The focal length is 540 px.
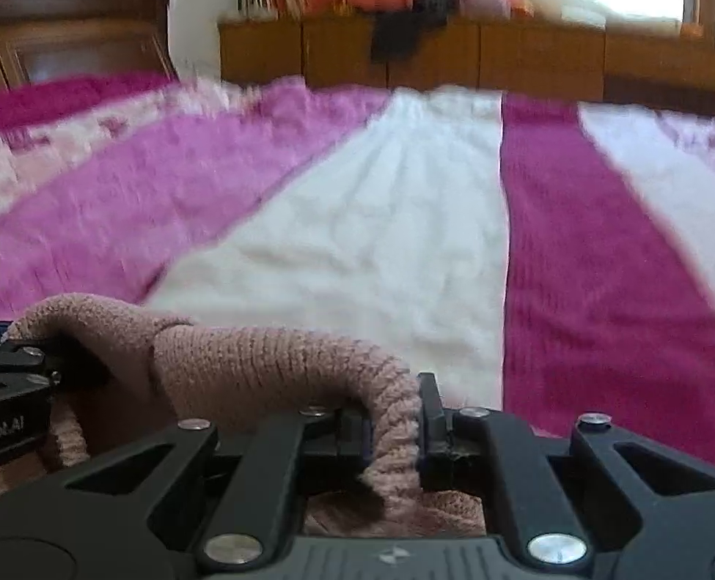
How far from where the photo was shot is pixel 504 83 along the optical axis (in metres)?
2.085

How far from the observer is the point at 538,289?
0.434 metres

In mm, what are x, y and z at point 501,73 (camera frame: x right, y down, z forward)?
(584, -889, 2075)

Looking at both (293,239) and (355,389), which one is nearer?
(355,389)

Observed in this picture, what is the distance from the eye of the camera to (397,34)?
82.18 inches

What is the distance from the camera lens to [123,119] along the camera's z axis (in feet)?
3.544

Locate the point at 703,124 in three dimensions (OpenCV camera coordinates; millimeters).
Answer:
(868, -409, 1136)

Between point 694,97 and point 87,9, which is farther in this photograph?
point 694,97

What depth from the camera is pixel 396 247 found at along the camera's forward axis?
0.522 m

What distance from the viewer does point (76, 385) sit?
0.523 ft

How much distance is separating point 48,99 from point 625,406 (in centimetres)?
124.4

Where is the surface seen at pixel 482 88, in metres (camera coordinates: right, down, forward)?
(0.511, -0.831, 2.110)

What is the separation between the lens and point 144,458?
0.265 feet

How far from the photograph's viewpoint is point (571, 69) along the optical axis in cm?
200.1

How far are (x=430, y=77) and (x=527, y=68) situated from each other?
0.408 metres

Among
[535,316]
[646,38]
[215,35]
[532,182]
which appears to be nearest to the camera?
[535,316]

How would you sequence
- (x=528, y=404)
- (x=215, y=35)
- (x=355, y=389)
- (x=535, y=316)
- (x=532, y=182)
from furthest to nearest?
(x=215, y=35) > (x=532, y=182) > (x=535, y=316) > (x=528, y=404) > (x=355, y=389)

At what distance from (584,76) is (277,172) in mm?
1759

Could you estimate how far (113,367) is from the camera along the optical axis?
154 mm

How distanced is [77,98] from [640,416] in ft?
4.207

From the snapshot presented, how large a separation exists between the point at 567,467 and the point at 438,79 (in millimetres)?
2266

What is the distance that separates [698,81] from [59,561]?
8.173 feet
